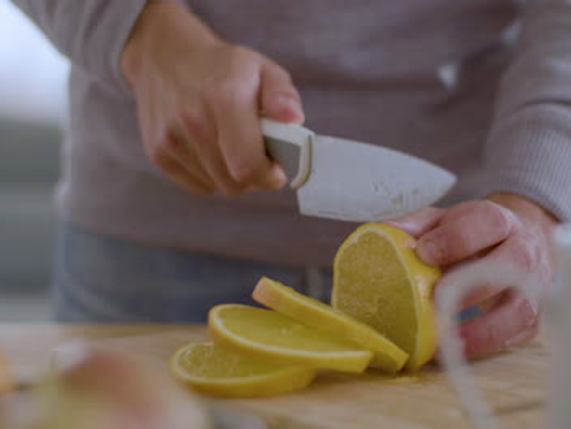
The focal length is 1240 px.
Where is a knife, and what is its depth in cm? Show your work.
Location: (352, 176)
Edges: (268, 151), (443, 195)
Size in pixels = √((443 − 268)² + (195 − 151)²) = 180 px
Physical size ≈ 9.5 cm
Depth = focal length × physical size ÷ size in pixels = 1240 × 9.5 ÷ 180 = 65.4 cm
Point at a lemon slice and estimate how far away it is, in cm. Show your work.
Location: (283, 338)
Edges: (208, 319), (369, 361)
Size in pixels = √((369 − 208)² + (361 − 319)²) = 166 px
Physical size ≈ 7.8 cm
Depth = focal length × physical size ÷ size in pixels = 1240 × 7.8 ÷ 166 = 58.3 cm
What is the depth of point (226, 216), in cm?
78.1
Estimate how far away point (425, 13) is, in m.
0.787
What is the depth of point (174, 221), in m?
0.791
